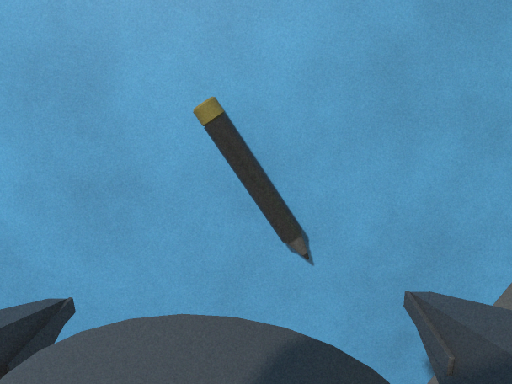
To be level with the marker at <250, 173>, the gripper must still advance 81 mm.
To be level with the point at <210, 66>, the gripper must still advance 92 mm.
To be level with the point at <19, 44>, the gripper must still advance 93 mm.
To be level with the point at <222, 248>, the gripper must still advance 95 mm.
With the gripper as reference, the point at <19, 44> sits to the left.
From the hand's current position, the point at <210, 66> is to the left.
